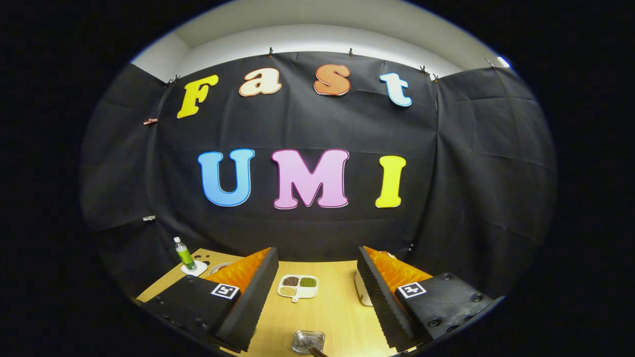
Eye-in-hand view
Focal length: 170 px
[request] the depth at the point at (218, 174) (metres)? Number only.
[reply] 0.746
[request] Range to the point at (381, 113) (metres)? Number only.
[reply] 0.763
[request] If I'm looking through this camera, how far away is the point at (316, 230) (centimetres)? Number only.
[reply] 79.4
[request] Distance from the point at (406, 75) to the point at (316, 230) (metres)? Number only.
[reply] 1.233
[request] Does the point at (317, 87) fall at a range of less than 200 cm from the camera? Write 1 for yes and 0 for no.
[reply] 1
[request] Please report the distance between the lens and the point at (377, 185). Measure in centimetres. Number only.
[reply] 79.3
